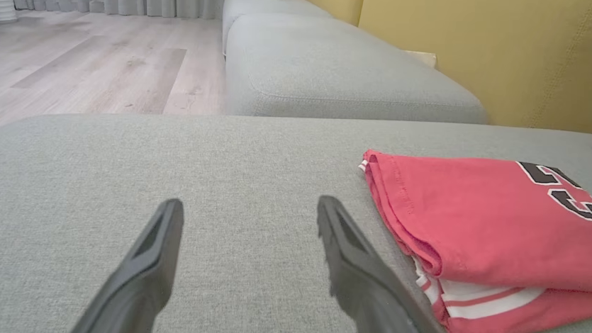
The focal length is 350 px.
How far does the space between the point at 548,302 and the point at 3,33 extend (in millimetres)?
3194

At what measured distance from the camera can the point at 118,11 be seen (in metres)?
3.33

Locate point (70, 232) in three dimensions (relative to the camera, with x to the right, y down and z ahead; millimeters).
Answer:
(-176, 51, 247)

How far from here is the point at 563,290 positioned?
26.0cm

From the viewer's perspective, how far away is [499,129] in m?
0.58

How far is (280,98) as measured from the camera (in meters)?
0.71

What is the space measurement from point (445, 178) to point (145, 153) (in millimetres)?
296

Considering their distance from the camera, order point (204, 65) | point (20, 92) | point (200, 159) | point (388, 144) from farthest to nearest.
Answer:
point (204, 65) > point (20, 92) > point (388, 144) > point (200, 159)

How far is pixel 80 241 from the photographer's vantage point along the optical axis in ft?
0.79

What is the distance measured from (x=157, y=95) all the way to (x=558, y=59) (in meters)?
1.40

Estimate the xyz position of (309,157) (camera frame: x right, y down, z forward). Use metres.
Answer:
(0.014, -0.010, 0.387)

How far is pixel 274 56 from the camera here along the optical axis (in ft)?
2.92

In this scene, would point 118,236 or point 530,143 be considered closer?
point 118,236

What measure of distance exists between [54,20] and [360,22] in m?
2.69

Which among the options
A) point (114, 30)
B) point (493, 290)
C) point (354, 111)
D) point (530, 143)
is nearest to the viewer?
point (493, 290)

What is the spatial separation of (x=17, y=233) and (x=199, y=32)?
9.786ft

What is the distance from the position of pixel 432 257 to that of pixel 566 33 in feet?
2.34

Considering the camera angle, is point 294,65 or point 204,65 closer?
point 294,65

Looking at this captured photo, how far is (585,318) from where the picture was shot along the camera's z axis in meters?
0.26

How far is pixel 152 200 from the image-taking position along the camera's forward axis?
290 mm

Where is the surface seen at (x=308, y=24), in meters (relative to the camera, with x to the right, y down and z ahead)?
(0.041, -0.525, 1.309)

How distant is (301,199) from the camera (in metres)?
0.32

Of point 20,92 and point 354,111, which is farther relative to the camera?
point 20,92
